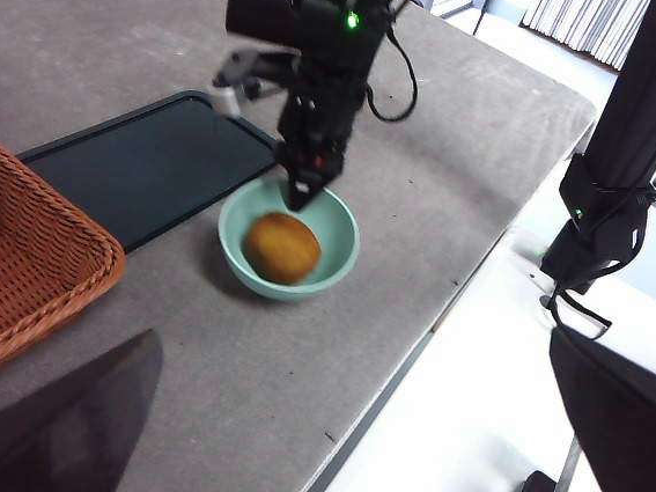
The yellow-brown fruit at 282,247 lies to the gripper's left.
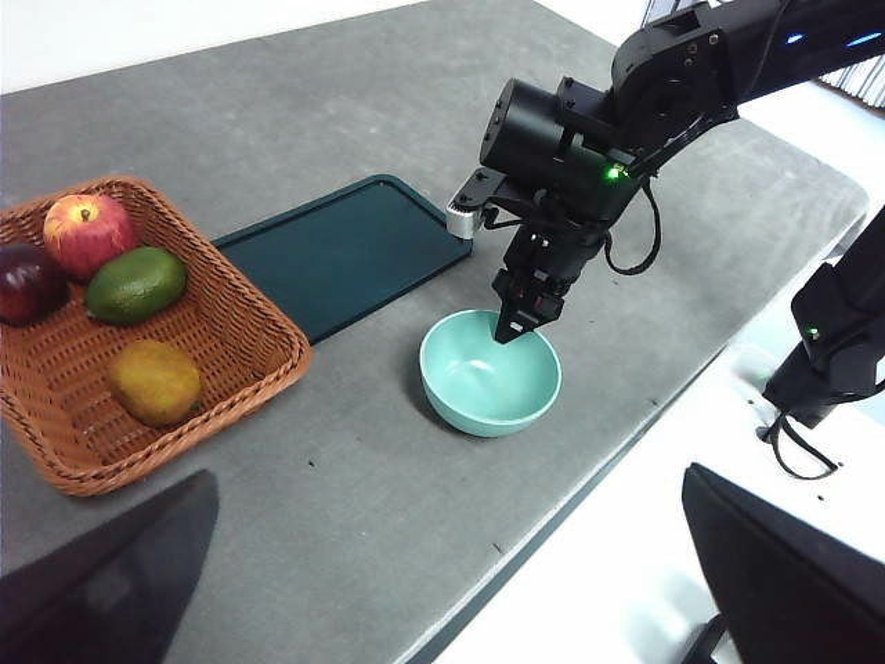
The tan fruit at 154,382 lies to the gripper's left.
